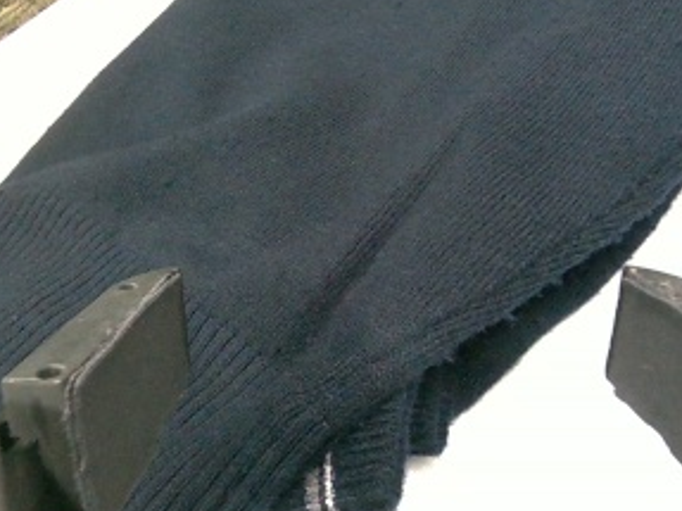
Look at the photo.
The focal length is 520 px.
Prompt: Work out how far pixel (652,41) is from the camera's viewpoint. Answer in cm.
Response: 17 cm

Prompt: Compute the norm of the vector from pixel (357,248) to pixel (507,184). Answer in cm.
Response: 5 cm

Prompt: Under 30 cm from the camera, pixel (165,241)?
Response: Yes

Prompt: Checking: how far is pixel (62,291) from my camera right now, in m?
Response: 0.16 m

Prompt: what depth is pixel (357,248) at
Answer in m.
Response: 0.15 m

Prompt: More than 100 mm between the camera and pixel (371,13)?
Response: Yes

